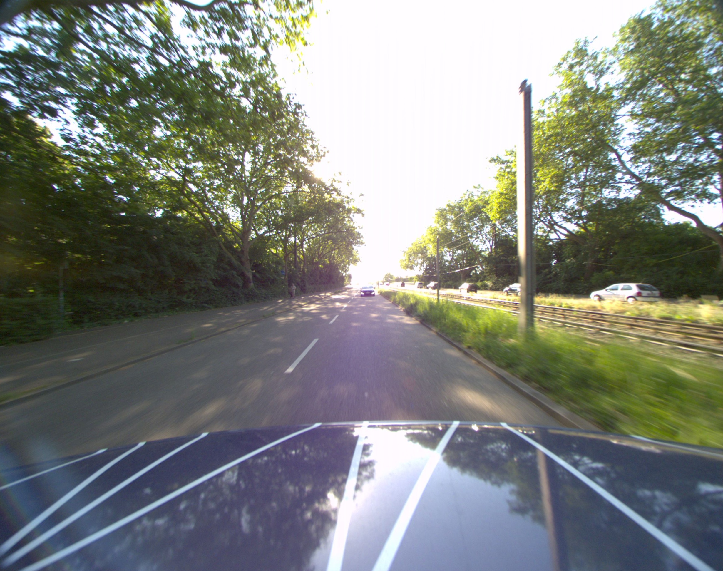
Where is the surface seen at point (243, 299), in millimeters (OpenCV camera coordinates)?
(-9509, 1191, 21928)

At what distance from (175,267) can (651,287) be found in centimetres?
2993

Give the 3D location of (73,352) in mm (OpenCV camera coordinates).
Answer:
(-7529, 1760, 7151)

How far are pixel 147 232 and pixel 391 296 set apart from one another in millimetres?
17381

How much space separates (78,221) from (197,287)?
246 inches

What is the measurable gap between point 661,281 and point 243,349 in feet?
100

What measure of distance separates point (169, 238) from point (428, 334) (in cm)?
1419

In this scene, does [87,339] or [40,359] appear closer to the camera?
[40,359]

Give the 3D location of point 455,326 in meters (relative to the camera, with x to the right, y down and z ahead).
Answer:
(2.49, 1.10, 7.01)

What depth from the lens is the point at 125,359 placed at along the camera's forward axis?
21.5ft

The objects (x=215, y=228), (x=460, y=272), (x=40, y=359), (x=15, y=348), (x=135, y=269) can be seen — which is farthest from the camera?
(x=460, y=272)

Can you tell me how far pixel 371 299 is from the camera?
27389 millimetres

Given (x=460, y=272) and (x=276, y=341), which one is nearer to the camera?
(x=276, y=341)

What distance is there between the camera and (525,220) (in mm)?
5134

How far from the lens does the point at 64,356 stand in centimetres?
682

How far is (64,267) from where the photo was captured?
1066 cm

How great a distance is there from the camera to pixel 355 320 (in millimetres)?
12201

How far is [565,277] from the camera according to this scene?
97.8 ft

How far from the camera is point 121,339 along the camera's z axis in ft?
28.8

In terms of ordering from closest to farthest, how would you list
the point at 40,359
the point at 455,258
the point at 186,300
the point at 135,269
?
the point at 40,359, the point at 135,269, the point at 186,300, the point at 455,258

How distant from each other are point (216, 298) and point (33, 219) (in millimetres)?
12566

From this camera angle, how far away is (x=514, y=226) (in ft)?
106

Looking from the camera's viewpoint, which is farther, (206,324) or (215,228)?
(215,228)
